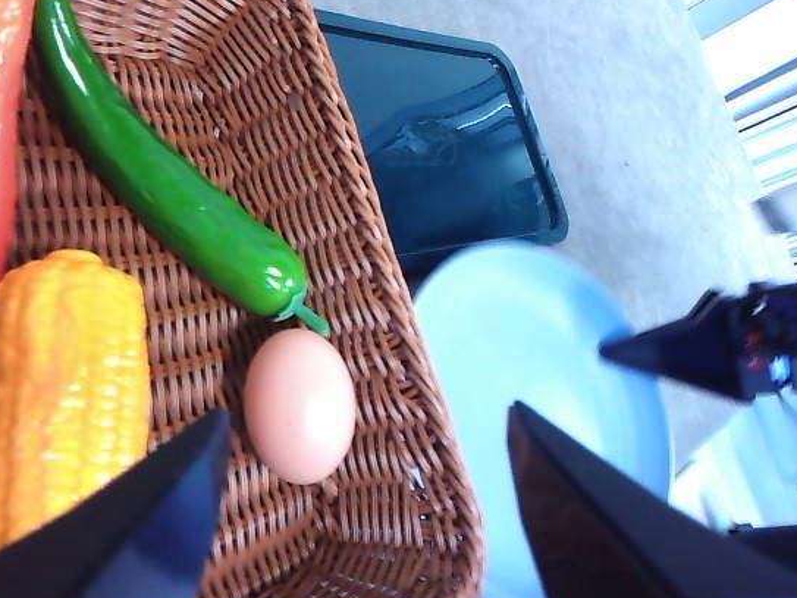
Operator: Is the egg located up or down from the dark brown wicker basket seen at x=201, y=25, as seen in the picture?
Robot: down
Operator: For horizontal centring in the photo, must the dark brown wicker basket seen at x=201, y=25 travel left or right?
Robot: right
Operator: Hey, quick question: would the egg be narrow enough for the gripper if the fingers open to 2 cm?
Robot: no
